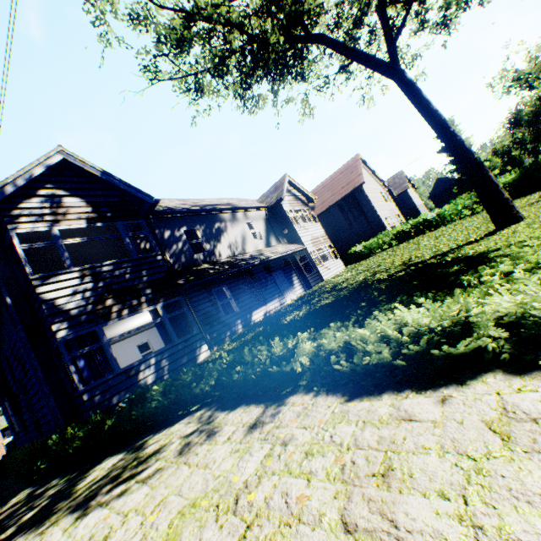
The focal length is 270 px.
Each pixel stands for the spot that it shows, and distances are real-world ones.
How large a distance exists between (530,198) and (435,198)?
3699 cm

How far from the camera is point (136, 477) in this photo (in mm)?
3775

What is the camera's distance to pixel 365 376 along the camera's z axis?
3580mm

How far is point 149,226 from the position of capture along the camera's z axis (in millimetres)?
12484

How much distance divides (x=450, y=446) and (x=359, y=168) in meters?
32.2

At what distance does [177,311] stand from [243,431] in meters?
7.31

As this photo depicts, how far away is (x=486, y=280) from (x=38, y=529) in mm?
7649

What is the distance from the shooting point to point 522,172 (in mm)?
18625

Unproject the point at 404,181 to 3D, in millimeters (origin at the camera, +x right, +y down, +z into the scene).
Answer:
(25880, -17226, 52250)

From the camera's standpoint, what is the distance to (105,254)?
60.9ft

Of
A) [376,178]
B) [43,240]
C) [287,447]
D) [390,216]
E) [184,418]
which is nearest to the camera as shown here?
[287,447]

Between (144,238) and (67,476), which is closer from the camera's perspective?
(67,476)

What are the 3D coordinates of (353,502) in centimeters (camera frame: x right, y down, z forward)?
(61, 170, 198)

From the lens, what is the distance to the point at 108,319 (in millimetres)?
8539

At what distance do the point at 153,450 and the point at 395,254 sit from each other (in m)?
15.4

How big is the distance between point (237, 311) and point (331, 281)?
6.33 meters

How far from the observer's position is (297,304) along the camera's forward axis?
12.7 m

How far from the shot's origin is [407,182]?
51.5m

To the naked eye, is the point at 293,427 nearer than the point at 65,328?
Yes

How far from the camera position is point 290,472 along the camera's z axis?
255 centimetres

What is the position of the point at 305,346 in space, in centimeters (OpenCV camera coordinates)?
(59, 126, 452)

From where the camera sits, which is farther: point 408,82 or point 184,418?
point 408,82

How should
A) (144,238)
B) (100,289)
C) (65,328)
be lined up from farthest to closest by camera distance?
(144,238), (100,289), (65,328)
